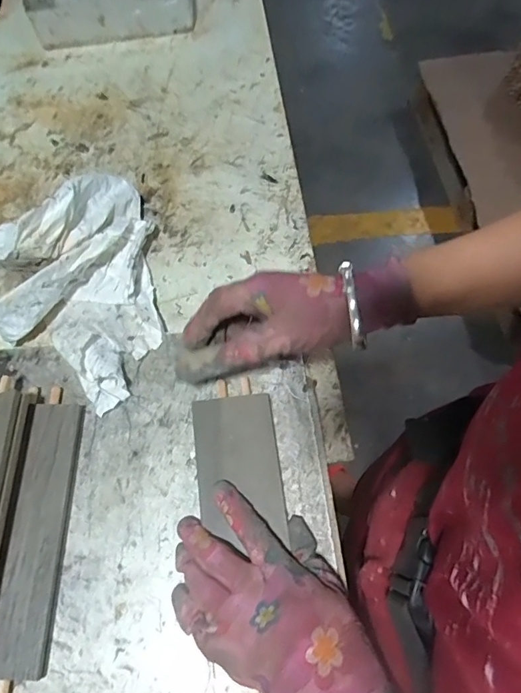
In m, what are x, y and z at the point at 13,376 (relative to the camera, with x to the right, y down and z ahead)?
(-0.227, 0.028, 0.416)

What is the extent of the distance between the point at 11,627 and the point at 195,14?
0.77 metres

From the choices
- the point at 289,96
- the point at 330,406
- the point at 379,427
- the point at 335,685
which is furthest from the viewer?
the point at 289,96

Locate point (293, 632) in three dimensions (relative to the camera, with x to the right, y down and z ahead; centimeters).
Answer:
(2.1, 18.3, 28.8)

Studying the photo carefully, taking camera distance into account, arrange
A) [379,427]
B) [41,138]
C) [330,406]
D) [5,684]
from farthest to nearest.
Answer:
[379,427] → [41,138] → [330,406] → [5,684]

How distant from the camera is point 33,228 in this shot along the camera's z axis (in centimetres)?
42.8

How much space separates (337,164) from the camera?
1.91m

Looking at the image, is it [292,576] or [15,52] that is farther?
[15,52]

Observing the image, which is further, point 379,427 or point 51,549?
point 379,427

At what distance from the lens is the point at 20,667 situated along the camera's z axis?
306 millimetres

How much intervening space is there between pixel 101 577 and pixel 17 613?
6.2 cm

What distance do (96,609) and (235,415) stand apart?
18.3cm

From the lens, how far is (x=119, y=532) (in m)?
0.36

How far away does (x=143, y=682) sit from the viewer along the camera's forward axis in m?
0.32

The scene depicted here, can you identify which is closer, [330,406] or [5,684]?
[5,684]

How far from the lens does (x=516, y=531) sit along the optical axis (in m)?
0.18

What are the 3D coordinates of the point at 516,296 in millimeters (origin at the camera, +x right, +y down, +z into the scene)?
(171, -32, 328)

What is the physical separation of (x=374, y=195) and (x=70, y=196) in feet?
5.26

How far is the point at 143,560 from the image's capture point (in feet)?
1.16

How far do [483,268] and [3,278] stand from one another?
379 millimetres

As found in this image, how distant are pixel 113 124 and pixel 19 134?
116 mm

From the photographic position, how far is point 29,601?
0.32 meters

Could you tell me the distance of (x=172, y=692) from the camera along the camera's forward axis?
31.8cm
